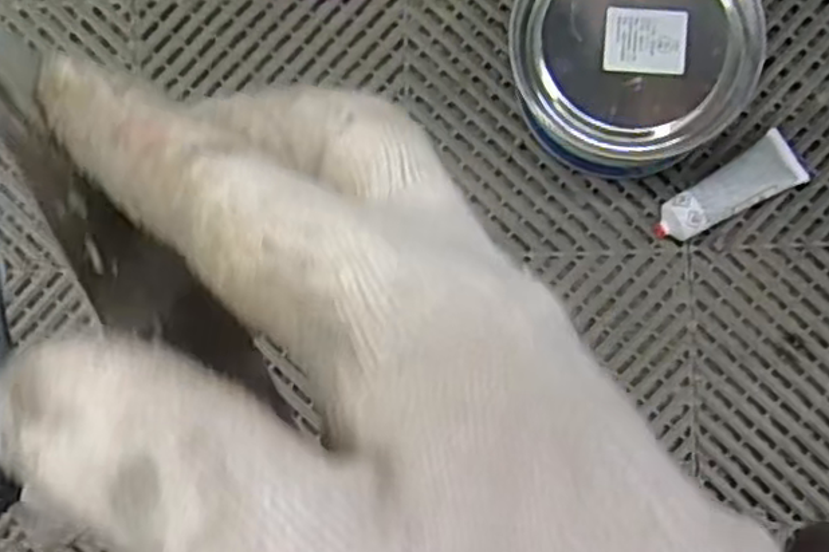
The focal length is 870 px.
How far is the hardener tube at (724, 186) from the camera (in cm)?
60.9
